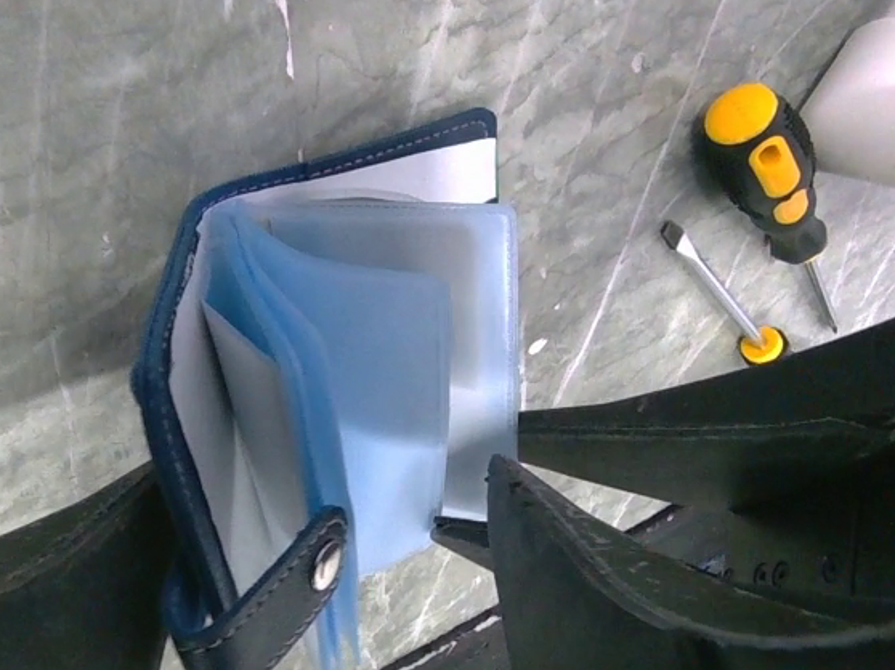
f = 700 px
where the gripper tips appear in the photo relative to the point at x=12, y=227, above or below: Below.
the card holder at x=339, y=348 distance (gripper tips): 3 centimetres.
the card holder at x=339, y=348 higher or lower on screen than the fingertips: Higher.
